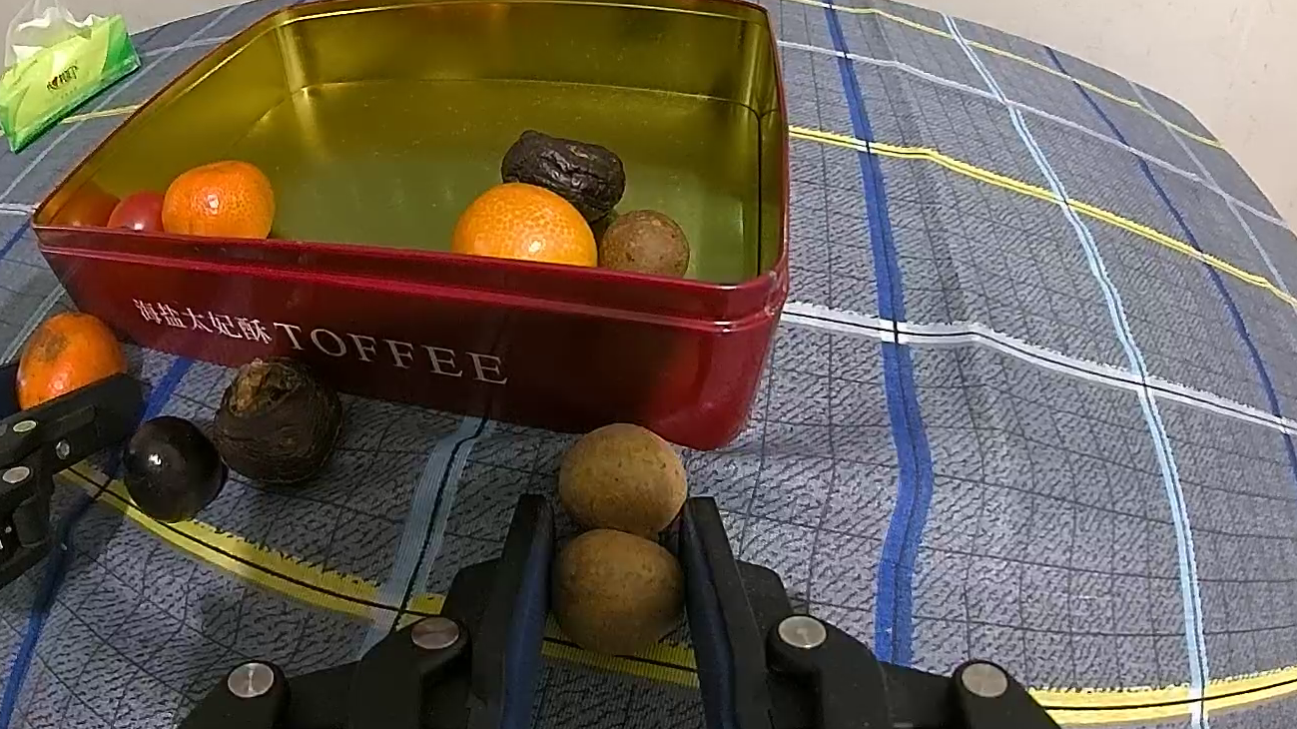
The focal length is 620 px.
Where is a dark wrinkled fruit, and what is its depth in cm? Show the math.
Pixel: (581, 172)
Endpoints: (513, 145), (621, 196)
Apparent size = √((621 - 513)² + (196 - 145)²) = 119 px
Real size ≈ 3.6 cm
Depth = focal length × real size / apparent size = 620 × 3.6 / 119 = 18.8 cm
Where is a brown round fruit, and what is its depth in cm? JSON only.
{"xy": [615, 582], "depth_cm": 10.1}
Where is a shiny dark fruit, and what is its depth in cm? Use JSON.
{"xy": [177, 474], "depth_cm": 11.6}
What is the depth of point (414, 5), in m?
0.23
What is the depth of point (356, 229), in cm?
19.5
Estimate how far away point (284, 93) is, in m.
0.26
